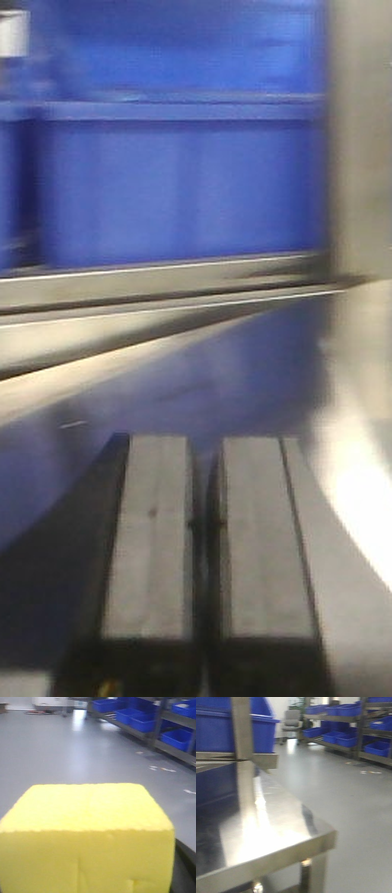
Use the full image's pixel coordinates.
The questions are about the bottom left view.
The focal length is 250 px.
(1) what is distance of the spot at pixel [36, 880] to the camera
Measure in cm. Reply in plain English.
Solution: The camera is separated from the spot at pixel [36, 880] by 8 centimetres.
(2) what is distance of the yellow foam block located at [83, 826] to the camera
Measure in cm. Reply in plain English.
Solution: The camera is separated from the yellow foam block located at [83, 826] by 7 centimetres.
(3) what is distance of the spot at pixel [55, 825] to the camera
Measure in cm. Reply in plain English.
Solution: The camera is separated from the spot at pixel [55, 825] by 7 centimetres.
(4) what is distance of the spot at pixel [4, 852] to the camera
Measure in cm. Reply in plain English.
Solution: The camera is separated from the spot at pixel [4, 852] by 7 centimetres.
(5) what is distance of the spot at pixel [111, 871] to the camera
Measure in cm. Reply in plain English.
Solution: The camera is separated from the spot at pixel [111, 871] by 8 centimetres.
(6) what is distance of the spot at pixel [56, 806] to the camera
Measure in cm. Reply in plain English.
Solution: The camera is separated from the spot at pixel [56, 806] by 9 centimetres.
